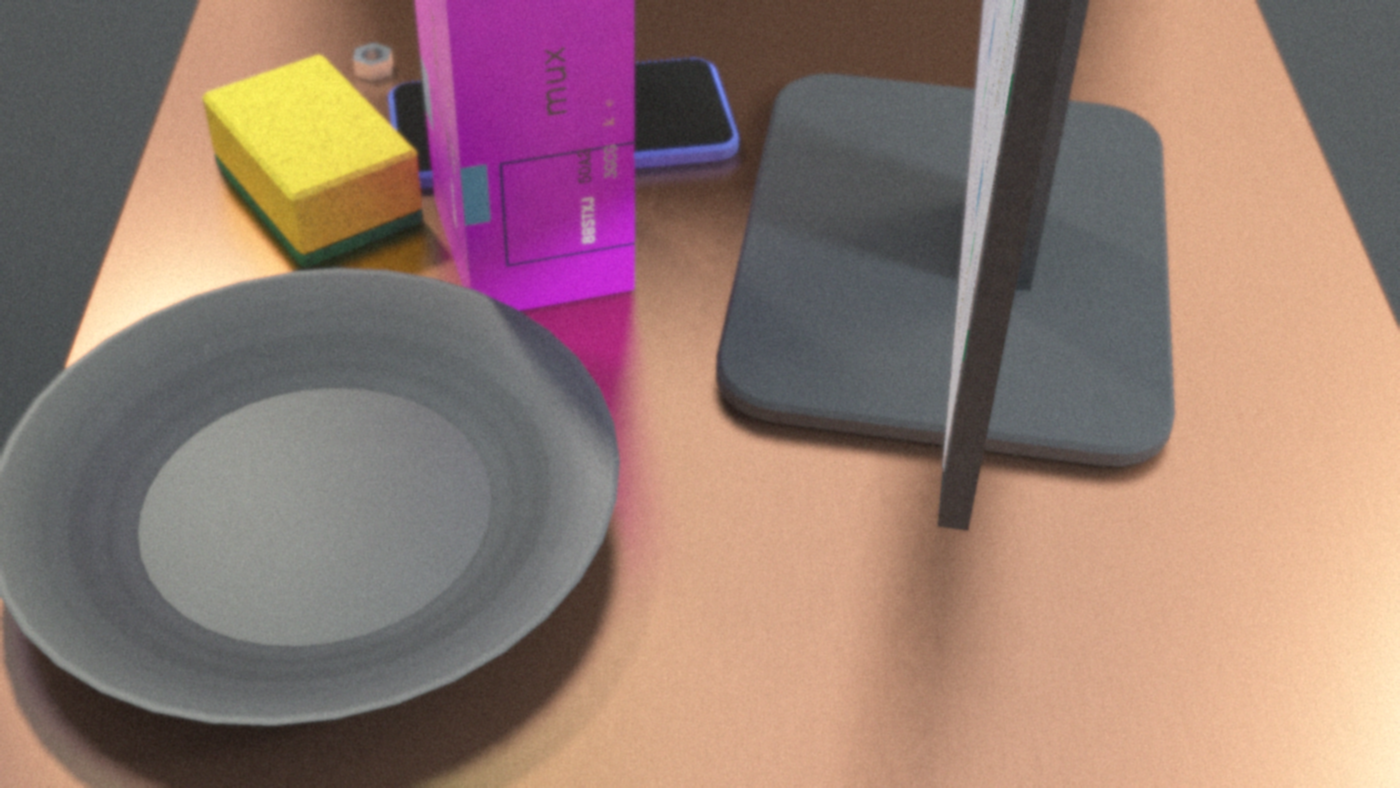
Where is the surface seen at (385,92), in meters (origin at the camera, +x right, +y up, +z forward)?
(-0.141, 0.136, 0.795)

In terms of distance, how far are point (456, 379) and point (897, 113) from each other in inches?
9.73

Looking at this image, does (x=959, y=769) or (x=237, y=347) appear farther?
(x=237, y=347)

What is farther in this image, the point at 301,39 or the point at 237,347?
the point at 301,39

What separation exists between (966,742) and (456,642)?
162mm

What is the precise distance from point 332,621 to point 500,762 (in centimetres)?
7.7

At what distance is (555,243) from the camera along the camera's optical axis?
67.2cm

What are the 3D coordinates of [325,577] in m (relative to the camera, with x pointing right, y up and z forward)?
(-0.124, -0.061, 0.586)

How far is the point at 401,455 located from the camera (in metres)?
0.627

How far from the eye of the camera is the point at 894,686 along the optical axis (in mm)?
564

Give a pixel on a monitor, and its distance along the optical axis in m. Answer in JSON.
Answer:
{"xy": [890, 260], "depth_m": 0.702}

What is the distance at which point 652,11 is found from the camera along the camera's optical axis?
0.849 metres

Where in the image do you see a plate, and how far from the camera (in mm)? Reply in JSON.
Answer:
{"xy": [304, 496], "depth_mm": 612}

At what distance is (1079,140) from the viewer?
2.507 feet

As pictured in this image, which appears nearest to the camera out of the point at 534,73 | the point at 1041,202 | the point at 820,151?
the point at 534,73

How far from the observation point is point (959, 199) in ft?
2.402

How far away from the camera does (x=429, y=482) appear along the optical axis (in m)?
0.618

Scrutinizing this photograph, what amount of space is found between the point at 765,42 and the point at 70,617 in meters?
0.430

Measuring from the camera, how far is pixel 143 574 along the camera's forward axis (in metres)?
0.584
